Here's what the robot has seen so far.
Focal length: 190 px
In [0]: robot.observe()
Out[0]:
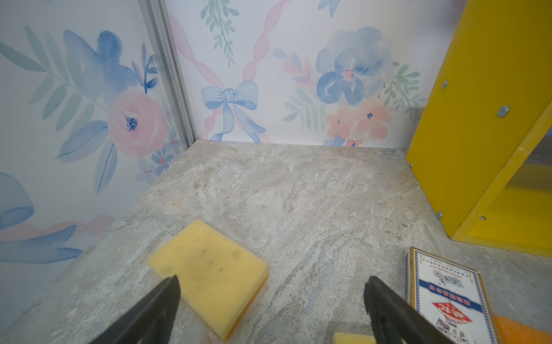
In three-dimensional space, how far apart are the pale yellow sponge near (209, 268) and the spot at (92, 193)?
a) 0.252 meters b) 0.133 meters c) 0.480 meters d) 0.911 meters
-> a
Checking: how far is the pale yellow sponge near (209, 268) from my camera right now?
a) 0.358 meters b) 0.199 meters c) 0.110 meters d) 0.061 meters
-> b
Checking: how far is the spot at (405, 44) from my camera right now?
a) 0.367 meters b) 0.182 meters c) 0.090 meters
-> a
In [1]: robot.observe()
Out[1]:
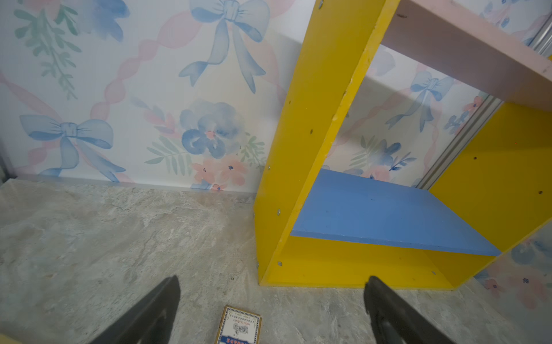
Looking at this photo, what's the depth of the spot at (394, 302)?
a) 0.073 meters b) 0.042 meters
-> a
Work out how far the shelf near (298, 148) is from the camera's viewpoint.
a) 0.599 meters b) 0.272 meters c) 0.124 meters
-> b
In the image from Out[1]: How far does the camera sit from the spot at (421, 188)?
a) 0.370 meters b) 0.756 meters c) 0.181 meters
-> b
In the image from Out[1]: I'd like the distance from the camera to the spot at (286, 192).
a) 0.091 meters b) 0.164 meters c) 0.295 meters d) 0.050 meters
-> c
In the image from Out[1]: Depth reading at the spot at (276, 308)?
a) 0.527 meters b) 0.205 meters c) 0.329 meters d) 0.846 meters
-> c
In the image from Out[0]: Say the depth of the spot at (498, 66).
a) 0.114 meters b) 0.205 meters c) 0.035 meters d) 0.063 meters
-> b
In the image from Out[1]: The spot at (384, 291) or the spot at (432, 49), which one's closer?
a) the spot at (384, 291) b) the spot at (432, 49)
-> a
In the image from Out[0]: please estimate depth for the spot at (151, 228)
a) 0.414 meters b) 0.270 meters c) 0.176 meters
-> b
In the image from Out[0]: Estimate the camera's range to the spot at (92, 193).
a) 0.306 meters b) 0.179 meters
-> a
